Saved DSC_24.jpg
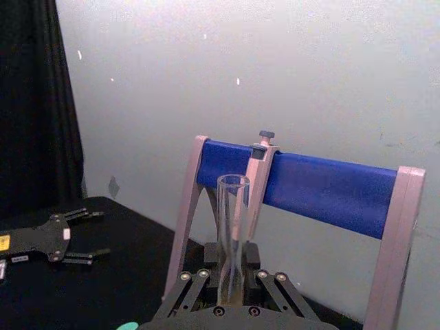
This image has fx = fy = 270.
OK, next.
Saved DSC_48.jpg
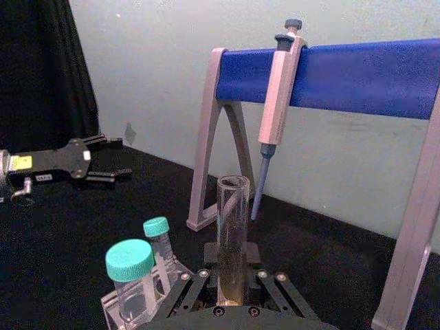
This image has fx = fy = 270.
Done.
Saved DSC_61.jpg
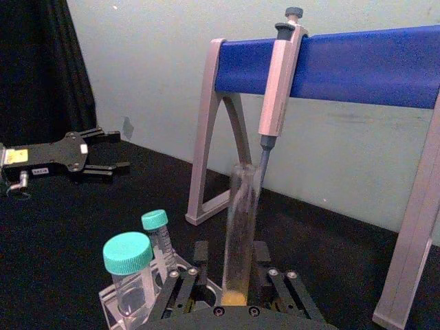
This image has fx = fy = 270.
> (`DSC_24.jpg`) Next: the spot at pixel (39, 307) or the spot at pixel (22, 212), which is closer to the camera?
the spot at pixel (39, 307)
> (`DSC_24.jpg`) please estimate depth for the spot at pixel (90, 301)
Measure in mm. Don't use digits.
four hundred forty-eight millimetres
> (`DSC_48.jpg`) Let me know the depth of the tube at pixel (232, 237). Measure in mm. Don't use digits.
one hundred thirty-eight millimetres
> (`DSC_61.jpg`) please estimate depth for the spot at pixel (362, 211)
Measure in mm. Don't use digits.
four hundred thirty-two millimetres
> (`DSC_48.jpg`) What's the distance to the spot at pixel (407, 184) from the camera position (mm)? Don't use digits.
three hundred seventy-six millimetres
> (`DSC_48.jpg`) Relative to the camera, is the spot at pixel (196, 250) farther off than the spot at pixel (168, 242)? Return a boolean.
true
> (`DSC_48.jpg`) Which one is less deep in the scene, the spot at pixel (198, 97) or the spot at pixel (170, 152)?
the spot at pixel (198, 97)
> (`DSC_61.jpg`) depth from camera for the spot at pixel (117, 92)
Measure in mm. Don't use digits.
eight hundred twenty-seven millimetres
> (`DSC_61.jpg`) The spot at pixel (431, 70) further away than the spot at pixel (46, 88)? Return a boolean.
false
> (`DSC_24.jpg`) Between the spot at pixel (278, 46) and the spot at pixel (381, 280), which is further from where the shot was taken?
the spot at pixel (278, 46)
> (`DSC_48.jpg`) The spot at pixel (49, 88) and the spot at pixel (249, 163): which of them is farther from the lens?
the spot at pixel (49, 88)
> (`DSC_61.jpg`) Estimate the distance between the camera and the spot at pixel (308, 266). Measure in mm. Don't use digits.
three hundred forty-three millimetres
